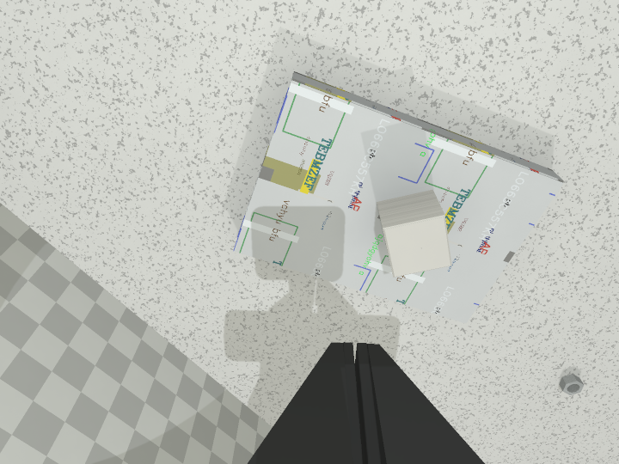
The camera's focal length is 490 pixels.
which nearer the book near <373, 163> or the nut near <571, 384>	the book
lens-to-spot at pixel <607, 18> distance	28.8 cm
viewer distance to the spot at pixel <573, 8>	28.6 cm
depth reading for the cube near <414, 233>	29.7 cm
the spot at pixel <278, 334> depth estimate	41.7 cm
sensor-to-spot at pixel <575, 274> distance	38.0 cm
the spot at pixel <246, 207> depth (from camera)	35.6 cm
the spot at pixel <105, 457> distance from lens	63.6 cm
